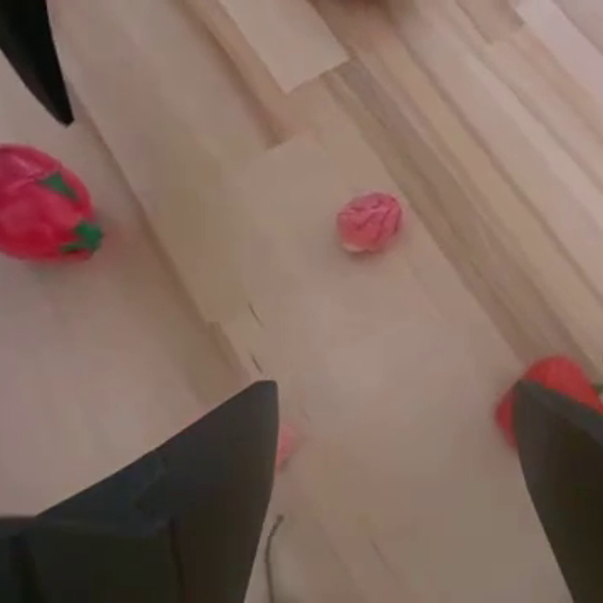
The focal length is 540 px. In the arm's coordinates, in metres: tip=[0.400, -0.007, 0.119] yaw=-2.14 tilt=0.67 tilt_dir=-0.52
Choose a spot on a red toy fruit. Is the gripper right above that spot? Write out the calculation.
Red toy fruit: at (15, 195)
Spot straight below the gripper: (390, 439)
Offset right in the image ≈ -0.151 m
Offset up in the image ≈ 0.093 m
Image right, in the arm's axes = (cos(yaw), sin(yaw)) = (cos(-2.14), sin(-2.14)) = (-0.539, -0.842)
Image up, in the arm's axes = (-sin(yaw), cos(yaw)) = (0.842, -0.539)
Move = offset right × image right + offset up × image up = -0.151 × (-0.539, -0.842) + 0.093 × (0.842, -0.539) = (0.160, 0.077) m
New position = tip + move = (0.400, -0.007) + (0.160, 0.077) = (0.560, 0.070) m
Distance to move = √(0.160² + 0.077²) = 0.178 m
Lined up (within 0.02 m)? 0.178 ≥ 0.02, so no
